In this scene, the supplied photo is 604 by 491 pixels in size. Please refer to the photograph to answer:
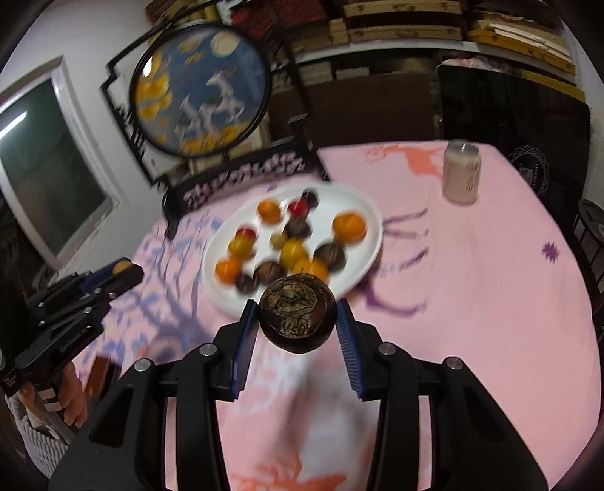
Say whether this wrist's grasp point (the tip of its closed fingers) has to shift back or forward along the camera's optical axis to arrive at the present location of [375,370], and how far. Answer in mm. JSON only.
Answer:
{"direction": "back", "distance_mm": 60}

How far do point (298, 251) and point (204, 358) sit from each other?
0.21m

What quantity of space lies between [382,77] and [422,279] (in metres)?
0.98

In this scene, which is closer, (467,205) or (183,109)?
(467,205)

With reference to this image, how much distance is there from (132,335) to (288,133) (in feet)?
3.69

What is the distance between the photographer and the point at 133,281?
0.526ft

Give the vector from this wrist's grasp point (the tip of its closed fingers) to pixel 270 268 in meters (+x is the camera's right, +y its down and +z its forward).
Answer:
(-0.036, -0.010, 0.151)

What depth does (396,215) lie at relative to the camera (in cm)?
32.4

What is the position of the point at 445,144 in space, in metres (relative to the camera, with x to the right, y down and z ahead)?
(0.359, -0.252, 0.447)

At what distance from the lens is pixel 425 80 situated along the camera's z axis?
70.6 centimetres

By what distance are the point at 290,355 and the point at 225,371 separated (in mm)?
168

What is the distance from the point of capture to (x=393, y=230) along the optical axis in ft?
0.99

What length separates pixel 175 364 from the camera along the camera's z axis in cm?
7.0

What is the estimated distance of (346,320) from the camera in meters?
0.10

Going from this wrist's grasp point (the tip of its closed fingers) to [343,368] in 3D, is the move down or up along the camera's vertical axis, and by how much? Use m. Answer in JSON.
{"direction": "down", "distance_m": 0.080}

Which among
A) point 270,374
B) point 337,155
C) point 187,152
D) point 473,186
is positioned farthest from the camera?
point 337,155

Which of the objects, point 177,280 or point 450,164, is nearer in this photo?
point 450,164

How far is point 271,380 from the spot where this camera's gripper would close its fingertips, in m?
0.13

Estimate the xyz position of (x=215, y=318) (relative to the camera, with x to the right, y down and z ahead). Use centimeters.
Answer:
(-10.9, 9.4, 28.2)

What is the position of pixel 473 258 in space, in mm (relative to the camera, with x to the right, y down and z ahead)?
(217, 14, 228)

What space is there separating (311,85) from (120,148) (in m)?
1.11

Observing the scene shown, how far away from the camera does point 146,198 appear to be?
1185 mm

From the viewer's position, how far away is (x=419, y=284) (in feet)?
0.77

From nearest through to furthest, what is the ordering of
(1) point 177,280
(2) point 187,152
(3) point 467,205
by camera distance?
(3) point 467,205, (1) point 177,280, (2) point 187,152

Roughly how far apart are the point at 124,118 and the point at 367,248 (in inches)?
21.73

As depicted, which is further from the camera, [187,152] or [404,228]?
[187,152]

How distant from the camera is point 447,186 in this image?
0.30m
